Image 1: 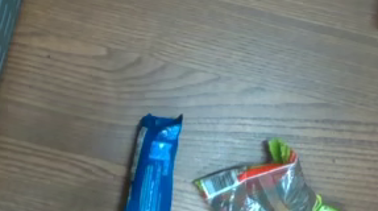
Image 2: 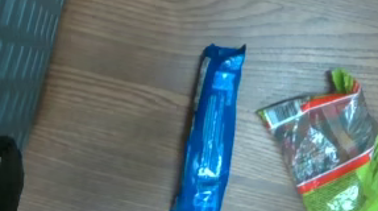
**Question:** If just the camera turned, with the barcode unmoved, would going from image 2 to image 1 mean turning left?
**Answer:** No

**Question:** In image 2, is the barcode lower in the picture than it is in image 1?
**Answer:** No

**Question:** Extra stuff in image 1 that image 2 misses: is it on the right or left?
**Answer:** Right

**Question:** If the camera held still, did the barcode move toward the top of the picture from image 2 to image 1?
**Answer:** No

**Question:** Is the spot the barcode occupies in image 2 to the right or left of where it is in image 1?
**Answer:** Right

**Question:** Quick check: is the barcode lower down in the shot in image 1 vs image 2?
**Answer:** Yes

